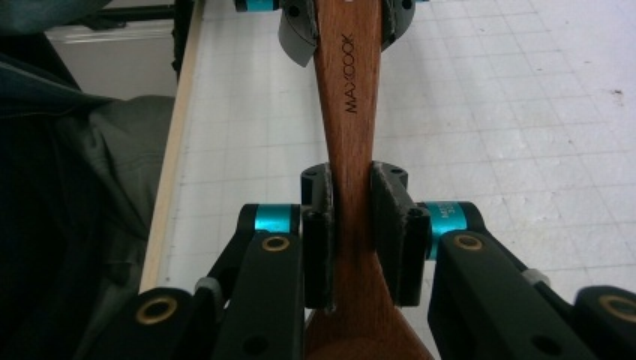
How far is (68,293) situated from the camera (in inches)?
7.84

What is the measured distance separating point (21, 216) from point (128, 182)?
7.1 centimetres

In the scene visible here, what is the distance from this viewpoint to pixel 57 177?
0.789ft

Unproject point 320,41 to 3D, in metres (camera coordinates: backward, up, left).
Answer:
(-0.092, 0.039, -0.001)

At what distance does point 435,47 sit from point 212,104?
0.497 feet

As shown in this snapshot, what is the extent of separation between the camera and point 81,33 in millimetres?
1288

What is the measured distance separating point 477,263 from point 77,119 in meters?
0.340

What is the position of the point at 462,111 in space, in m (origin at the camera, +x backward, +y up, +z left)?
(-0.190, 0.039, -0.085)

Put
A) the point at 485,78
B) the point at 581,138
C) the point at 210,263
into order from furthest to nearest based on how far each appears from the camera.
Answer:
the point at 485,78 > the point at 581,138 > the point at 210,263

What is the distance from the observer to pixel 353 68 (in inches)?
3.58

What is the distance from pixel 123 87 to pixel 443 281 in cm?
132.7

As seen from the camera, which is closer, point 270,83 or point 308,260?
point 308,260

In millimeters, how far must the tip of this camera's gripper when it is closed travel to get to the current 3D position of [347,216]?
23

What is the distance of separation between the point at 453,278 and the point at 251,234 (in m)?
0.044

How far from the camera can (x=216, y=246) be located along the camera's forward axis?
157 mm

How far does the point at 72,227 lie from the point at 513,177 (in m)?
0.276

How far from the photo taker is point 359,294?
0.288 feet

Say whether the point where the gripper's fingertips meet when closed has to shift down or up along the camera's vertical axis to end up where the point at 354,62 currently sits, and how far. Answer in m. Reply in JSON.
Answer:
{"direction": "up", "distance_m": 0.039}

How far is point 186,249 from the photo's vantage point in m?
0.157

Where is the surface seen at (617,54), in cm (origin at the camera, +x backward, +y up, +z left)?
(-20.7, 7.9, -19.1)

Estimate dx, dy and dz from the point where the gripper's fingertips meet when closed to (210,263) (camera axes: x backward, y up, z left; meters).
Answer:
(-0.041, -0.033, 0.059)

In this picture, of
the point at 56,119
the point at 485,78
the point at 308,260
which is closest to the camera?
the point at 308,260

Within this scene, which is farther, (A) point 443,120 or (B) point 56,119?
(B) point 56,119

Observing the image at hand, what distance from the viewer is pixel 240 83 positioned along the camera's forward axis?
21.0 centimetres

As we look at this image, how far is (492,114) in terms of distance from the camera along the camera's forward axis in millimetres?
188

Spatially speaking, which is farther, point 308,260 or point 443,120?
point 443,120

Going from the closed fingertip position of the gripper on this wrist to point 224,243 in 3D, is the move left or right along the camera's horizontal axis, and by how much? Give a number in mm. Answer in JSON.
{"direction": "left", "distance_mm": 54}
